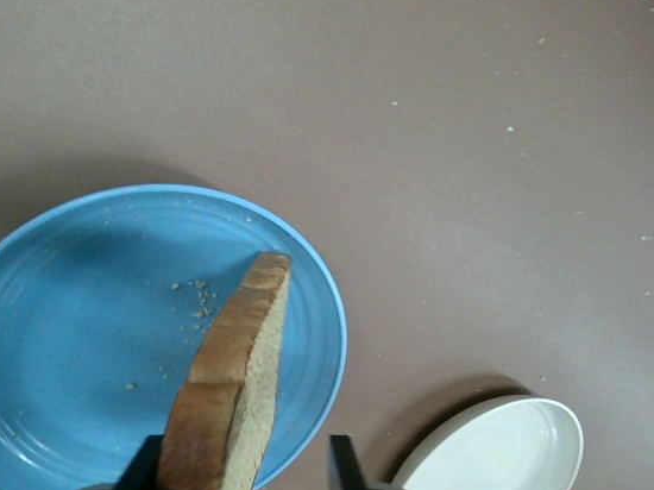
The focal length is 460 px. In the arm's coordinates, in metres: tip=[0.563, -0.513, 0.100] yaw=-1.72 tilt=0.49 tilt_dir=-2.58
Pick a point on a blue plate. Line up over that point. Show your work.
Blue plate: at (71, 332)
Where the gripper would land: (247, 456)
Offset right in the picture ≈ -0.062 m
Offset up in the picture ≈ 0.006 m
Picture right, in the arm's axes = (cos(yaw), sin(yaw)) = (cos(-1.72), sin(-1.72)) = (-0.149, -0.989)
Picture up, in the arm's axes = (-sin(yaw), cos(yaw)) = (0.989, -0.149)
Move = offset right × picture right + offset up × picture up = -0.062 × (-0.149, -0.989) + 0.006 × (0.989, -0.149) = (0.015, 0.060) m
New position = tip + move = (0.563, -0.513) + (0.015, 0.060) = (0.578, -0.453) m
Distance to move = √(0.015² + 0.060²) = 0.062 m
Lined up before moving (within 0.02 m)? 0.062 ≥ 0.02, so no
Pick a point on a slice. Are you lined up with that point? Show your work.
Slice: at (217, 438)
Where the gripper would land: (247, 456)
Offset right in the picture ≈ -0.015 m
Offset up in the picture ≈ 0.040 m
Picture right, in the arm's axes = (cos(yaw), sin(yaw)) = (cos(-1.72), sin(-1.72)) = (-0.149, -0.989)
Picture up, in the arm's axes = (-sin(yaw), cos(yaw)) = (0.989, -0.149)
Move = offset right × picture right + offset up × picture up = -0.015 × (-0.149, -0.989) + 0.040 × (0.989, -0.149) = (0.042, 0.009) m
New position = tip + move = (0.563, -0.513) + (0.042, 0.009) = (0.605, -0.504) m
Distance to move = √(0.042² + 0.009²) = 0.043 m
Lined up (within 0.02 m)? 0.043 ≥ 0.02, so no
